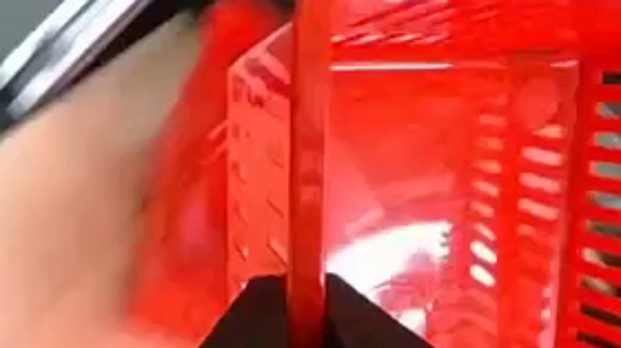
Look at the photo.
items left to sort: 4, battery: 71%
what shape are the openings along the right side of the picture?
they're elongated slots with a roughly rectangular shape.
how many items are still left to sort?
4 items
What's the range from the camera to the spot seen at x=571, y=185, in cm? A rough figure will do. Reply in plain English.
It's about 17 cm away.
Do you think point x=460, y=100 or point x=202, y=267 is closer to the camera? Reply in plain English.
Point x=460, y=100, I think.
quick q: point x=109, y=131 under 20 cm from the cam?
No.
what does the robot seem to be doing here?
handling a shopping basket
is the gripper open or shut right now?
it looks closed, with the dark tips close together near the bottom.
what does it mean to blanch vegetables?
boil briefly, then chill in ice water
